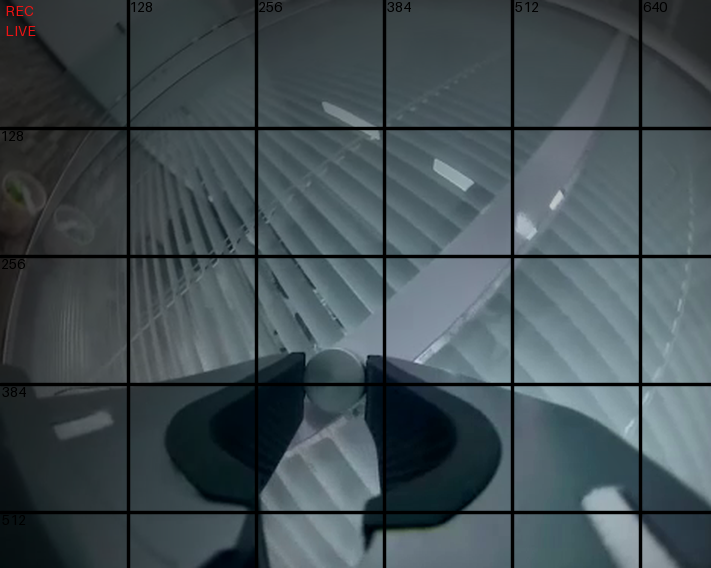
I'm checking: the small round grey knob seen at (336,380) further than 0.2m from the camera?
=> No
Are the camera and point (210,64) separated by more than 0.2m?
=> Yes
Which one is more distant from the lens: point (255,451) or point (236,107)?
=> Point (236,107)
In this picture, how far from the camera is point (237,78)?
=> 0.345m
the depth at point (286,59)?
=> 0.321m
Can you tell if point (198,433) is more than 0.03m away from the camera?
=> Yes
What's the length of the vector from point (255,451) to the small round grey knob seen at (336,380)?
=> 0.048m
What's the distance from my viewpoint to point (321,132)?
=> 0.221m
